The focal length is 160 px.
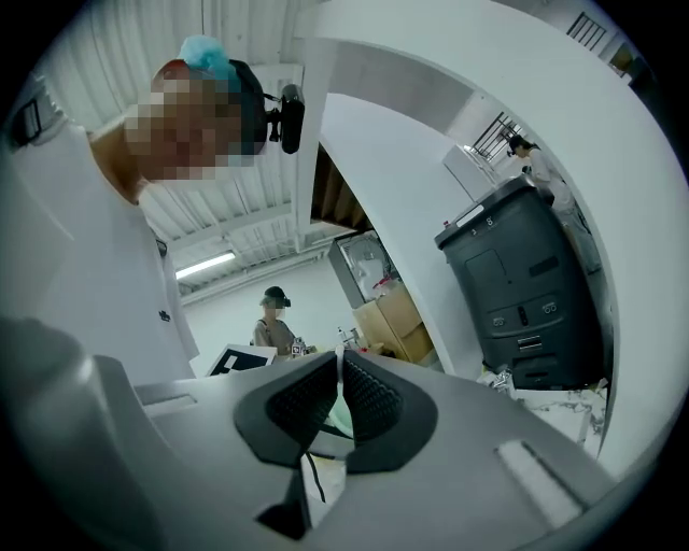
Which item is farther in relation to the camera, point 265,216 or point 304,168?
point 265,216

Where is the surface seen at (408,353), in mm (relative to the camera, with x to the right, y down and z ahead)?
(375, 469, 862)

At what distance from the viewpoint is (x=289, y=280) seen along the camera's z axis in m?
3.399

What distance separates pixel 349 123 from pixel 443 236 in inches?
62.10

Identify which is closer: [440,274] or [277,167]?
[440,274]

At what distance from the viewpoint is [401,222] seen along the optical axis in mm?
982

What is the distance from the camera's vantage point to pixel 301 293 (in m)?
3.371

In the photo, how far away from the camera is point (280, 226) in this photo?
8.278ft

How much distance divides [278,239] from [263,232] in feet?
1.277

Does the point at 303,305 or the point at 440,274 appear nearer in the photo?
the point at 440,274

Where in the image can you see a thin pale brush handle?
(336,414)

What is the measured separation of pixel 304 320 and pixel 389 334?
8.525 ft

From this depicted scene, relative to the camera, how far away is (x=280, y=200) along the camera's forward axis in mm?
2025

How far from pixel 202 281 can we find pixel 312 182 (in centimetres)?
305.9

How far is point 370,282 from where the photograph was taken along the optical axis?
172.4 centimetres

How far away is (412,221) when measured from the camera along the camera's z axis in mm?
1011

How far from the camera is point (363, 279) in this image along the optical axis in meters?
1.728

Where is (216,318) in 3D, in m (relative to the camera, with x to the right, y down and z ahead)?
(-2.624, 0.918, 2.790)
